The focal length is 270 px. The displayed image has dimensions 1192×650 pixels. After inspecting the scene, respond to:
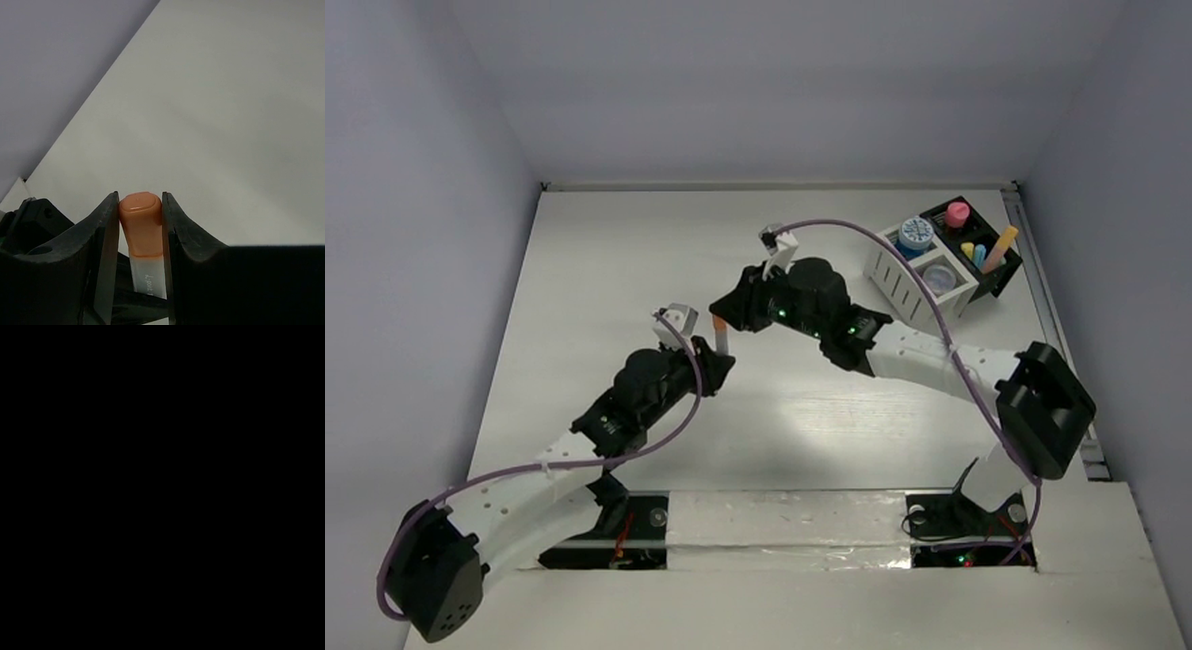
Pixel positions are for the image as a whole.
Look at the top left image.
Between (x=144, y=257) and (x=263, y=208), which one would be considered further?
(x=263, y=208)

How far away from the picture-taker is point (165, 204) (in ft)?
0.41

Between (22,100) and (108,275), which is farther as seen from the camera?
(22,100)

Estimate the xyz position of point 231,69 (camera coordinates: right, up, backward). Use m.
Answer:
(0.102, 0.137, -0.399)

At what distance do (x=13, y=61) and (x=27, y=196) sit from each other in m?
0.27

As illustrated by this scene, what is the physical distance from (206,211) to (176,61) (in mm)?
266

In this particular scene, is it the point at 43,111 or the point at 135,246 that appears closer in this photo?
the point at 135,246

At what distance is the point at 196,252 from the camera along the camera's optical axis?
6.9 centimetres

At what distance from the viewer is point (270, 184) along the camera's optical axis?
1.039ft

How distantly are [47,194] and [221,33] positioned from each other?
0.44 meters

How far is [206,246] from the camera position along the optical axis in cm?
7.7

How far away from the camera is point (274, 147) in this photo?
1.078ft

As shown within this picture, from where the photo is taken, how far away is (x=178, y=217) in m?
0.11

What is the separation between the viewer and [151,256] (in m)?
0.16

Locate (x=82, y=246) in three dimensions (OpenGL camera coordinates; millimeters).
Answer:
(-23, -24, -76)

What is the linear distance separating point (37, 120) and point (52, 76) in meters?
0.10

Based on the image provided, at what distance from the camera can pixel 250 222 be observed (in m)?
0.31
